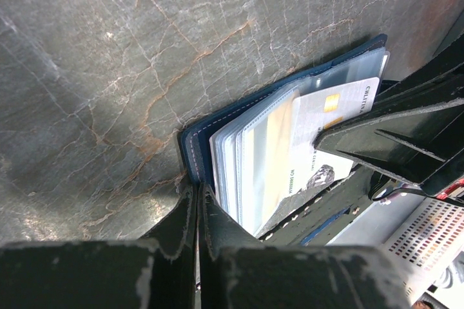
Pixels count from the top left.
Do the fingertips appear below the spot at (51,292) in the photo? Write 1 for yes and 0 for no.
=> 0.
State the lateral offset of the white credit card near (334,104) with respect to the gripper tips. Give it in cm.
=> 8.1 cm to the right or so.
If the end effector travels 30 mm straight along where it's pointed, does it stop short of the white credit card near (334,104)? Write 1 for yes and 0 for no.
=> 1
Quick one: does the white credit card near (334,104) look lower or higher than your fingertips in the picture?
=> In the picture, the white credit card near (334,104) appears higher than the fingertips.
